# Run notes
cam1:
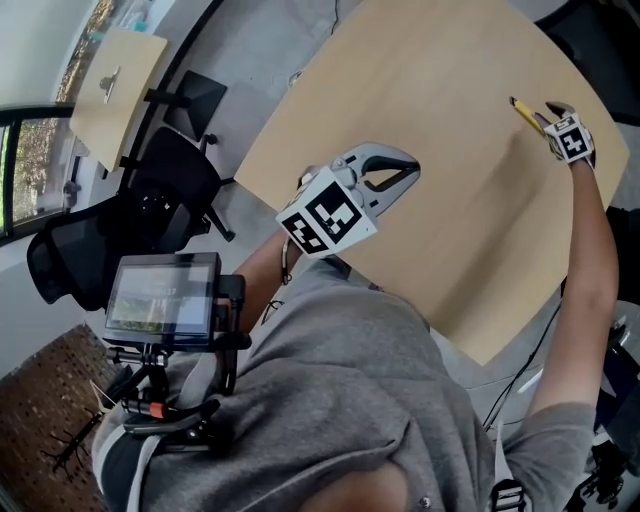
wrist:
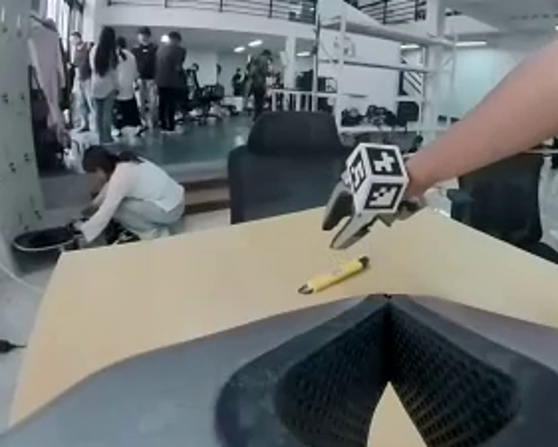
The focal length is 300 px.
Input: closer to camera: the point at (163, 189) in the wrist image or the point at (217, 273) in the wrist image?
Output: the point at (217, 273) in the wrist image
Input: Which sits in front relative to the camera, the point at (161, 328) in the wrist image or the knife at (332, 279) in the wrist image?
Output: the point at (161, 328) in the wrist image
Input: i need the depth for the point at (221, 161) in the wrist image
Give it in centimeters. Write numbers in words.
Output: three hundred fifty-eight centimetres
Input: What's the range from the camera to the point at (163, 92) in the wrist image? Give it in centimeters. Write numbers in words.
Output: four hundred ninety-three centimetres
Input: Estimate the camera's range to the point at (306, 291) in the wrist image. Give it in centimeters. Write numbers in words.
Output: sixty centimetres
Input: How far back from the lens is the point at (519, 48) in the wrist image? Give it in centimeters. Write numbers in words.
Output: three hundred forty-eight centimetres
